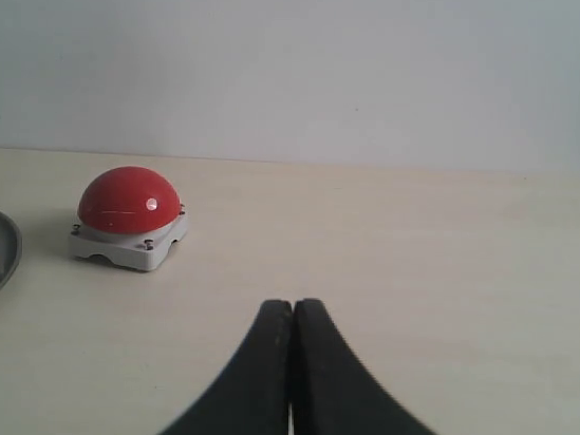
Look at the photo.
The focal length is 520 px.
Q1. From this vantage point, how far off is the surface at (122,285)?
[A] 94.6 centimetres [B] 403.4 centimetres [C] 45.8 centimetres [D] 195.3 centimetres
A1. [C]

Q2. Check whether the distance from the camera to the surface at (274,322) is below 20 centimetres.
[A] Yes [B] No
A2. [A]

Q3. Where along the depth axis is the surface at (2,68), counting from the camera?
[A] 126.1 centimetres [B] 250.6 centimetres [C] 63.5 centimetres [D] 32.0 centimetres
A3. [C]

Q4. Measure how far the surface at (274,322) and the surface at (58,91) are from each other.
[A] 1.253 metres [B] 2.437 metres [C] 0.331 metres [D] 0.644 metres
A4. [D]

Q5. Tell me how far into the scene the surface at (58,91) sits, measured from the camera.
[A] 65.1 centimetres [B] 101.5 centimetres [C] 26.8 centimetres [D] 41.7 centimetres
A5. [A]

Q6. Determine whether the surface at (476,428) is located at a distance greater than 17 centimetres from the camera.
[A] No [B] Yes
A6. [B]

